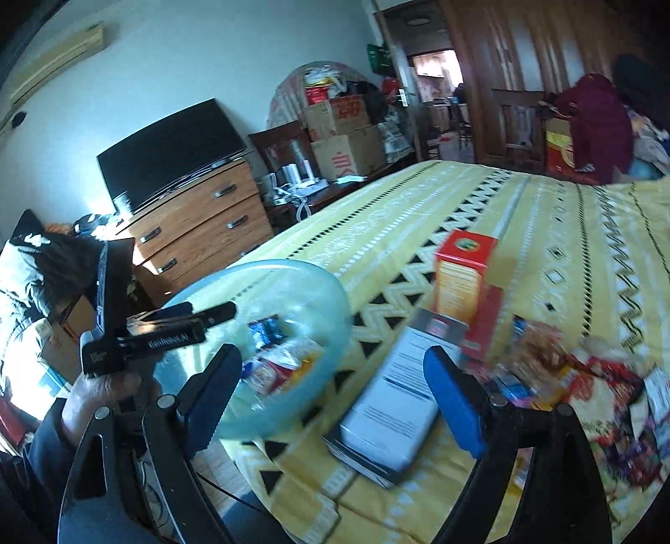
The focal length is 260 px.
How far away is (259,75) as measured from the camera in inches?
53.69

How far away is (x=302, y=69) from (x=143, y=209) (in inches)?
60.81

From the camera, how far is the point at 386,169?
5.760 feet

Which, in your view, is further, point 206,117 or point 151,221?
point 206,117

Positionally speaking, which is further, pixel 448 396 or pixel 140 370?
pixel 140 370

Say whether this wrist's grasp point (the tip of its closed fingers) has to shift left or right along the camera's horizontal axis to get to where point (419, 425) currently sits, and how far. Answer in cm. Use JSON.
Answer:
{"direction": "right", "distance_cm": 6.7}

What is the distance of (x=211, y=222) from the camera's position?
44.67 inches

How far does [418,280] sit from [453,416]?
450 millimetres

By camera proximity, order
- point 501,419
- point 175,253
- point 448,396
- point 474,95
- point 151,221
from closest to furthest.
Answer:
1. point 501,419
2. point 448,396
3. point 151,221
4. point 175,253
5. point 474,95

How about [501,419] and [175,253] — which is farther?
[175,253]

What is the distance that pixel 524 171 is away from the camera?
4.301ft

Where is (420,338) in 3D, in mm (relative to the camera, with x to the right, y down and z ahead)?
(85, 59, 240)

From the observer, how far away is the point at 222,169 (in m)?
1.090

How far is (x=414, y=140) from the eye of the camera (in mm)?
1885

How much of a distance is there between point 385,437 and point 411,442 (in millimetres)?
21

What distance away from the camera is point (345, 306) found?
1.046 ft

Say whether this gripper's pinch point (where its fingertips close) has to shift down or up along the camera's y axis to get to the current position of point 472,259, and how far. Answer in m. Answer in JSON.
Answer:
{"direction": "up", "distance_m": 0.060}

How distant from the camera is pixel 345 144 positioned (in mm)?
1492

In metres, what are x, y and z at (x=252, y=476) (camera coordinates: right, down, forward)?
(-0.110, 0.267, 0.257)

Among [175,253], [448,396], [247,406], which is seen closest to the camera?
[448,396]

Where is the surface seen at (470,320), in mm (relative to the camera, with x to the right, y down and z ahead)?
(202, 63, 341)

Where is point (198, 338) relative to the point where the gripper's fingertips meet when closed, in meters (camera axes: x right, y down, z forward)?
(-0.113, 0.013, 0.057)

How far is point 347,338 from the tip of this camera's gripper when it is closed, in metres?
0.156

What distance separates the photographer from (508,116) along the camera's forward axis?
1230mm

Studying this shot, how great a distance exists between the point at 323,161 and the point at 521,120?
1484 millimetres

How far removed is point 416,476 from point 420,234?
1.826ft

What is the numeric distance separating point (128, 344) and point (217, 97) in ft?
5.799
